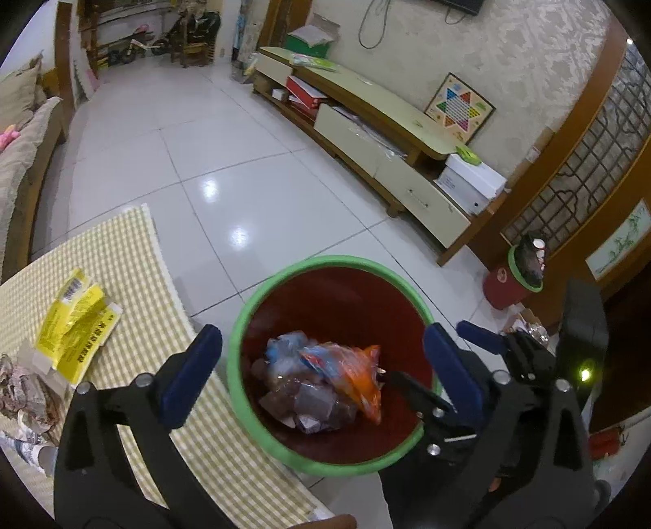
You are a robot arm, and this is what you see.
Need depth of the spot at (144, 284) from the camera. From the lens, the spot at (144, 284) is about 0.239 m away.
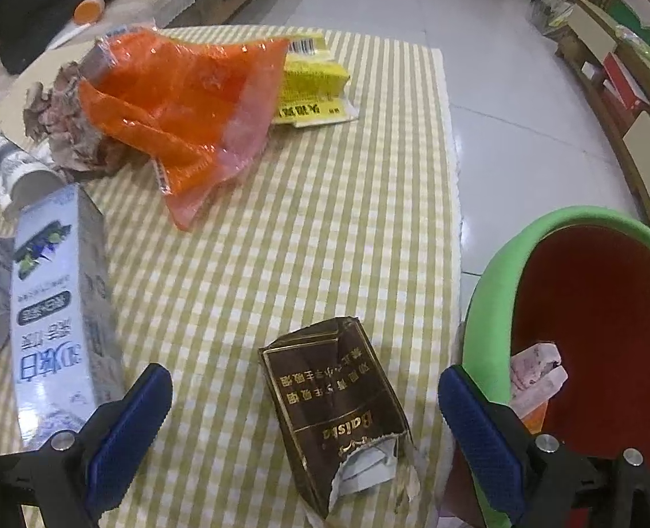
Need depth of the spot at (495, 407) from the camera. From the lens, the spot at (495, 407) is about 0.083 m away.
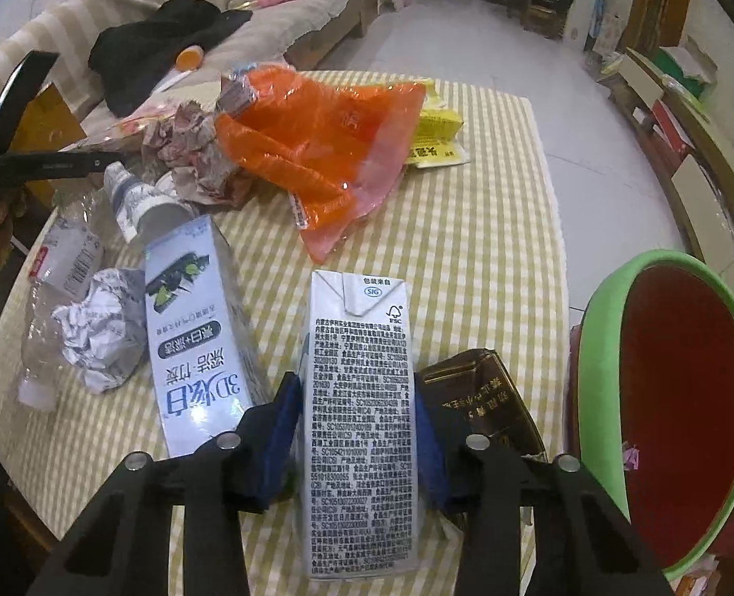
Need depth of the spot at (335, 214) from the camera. From the lens, the spot at (335, 214) is about 0.170 m away.
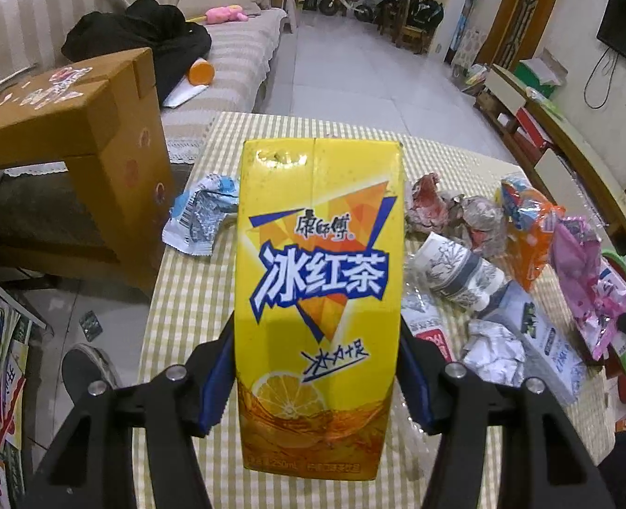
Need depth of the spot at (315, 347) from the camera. From the lens, the spot at (315, 347) is about 0.090 m away.
